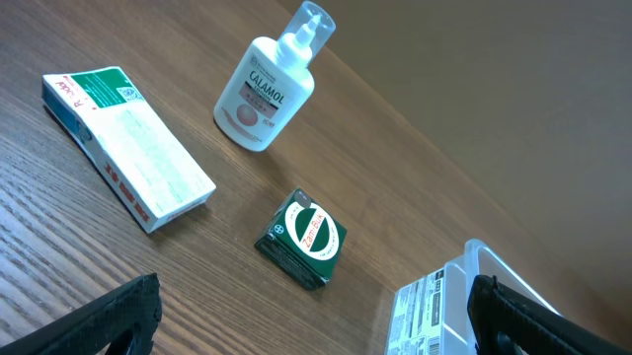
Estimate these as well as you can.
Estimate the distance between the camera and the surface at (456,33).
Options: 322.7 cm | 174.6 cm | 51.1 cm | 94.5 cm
51.1 cm
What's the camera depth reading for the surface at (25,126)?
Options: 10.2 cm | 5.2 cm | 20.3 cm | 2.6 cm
20.3 cm
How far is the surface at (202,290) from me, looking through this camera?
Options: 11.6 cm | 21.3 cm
21.3 cm
